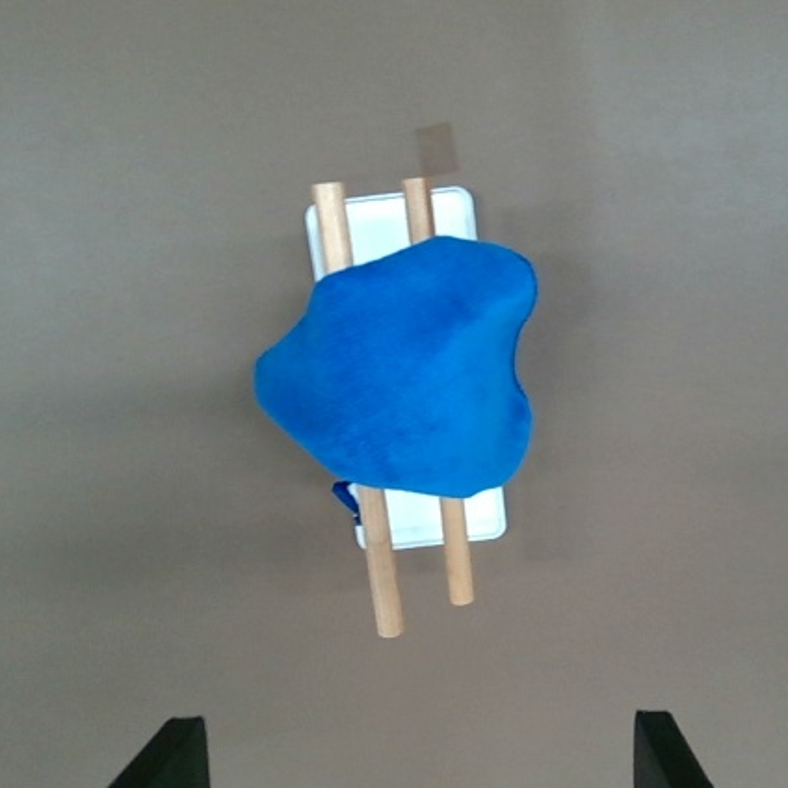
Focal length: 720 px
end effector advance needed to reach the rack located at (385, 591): 8.9 inches.
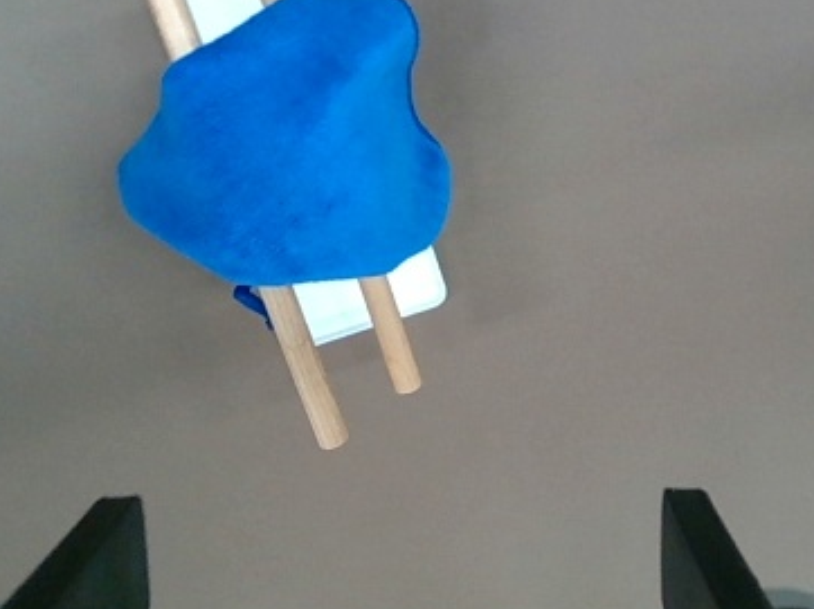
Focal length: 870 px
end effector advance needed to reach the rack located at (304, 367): 9.5 inches.
